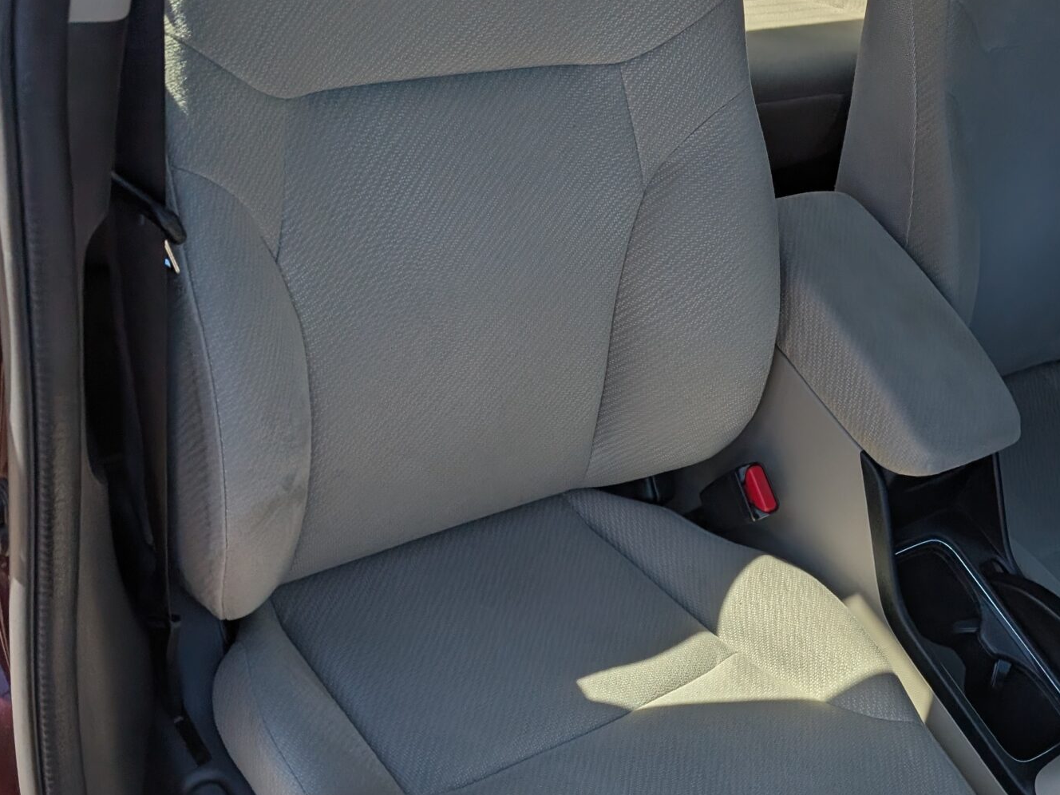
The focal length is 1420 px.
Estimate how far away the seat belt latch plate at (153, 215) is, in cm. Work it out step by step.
Endpoints: (113, 171), (180, 268)
Real span ≈ 6.9 cm
Apparent span = sqrt((180 - 113)^2 + (268 - 171)^2) = 118 px
Distance from the camera = focal length * real span / apparent span = 1420 * 6.9 / 118 = 83.0 cm
